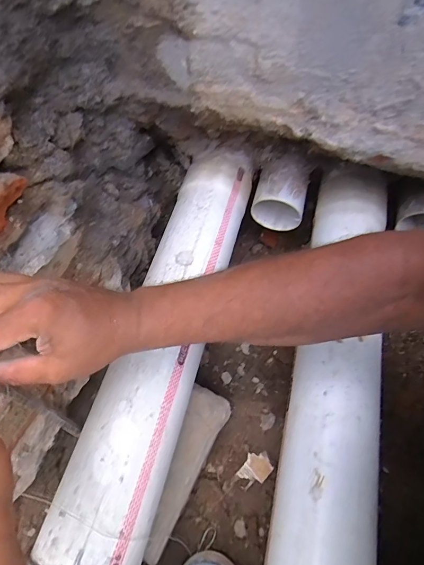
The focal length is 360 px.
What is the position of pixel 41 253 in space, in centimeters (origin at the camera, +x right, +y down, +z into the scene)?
(-20.6, -3.6, 44.3)

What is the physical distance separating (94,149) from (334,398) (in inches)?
18.34

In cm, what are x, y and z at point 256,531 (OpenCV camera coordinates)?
(6.1, 33.6, 51.2)

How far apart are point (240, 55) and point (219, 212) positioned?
219 millimetres

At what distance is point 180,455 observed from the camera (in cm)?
50.7

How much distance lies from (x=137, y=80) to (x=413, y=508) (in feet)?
2.463

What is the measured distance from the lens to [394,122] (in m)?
0.414

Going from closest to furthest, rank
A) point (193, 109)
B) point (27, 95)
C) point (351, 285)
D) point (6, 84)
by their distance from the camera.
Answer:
point (351, 285) → point (6, 84) → point (27, 95) → point (193, 109)

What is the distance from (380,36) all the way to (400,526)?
661 mm

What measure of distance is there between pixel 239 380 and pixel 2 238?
0.403m

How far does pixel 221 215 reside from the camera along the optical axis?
55.9 cm

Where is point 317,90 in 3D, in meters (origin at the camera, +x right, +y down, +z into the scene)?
(0.124, -0.228, 0.410)

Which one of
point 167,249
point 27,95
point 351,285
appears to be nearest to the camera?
point 351,285

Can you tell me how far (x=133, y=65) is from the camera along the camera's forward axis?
446mm

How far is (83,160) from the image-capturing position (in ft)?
1.696

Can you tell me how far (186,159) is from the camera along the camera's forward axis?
0.666 meters

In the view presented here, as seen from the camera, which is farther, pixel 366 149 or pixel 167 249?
pixel 167 249

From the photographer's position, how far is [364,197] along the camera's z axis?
1.841ft

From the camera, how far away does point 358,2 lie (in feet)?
1.049

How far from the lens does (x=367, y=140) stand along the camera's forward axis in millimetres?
435

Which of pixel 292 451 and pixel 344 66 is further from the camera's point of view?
pixel 292 451

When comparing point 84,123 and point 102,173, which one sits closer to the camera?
point 84,123

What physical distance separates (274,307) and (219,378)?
0.357 meters
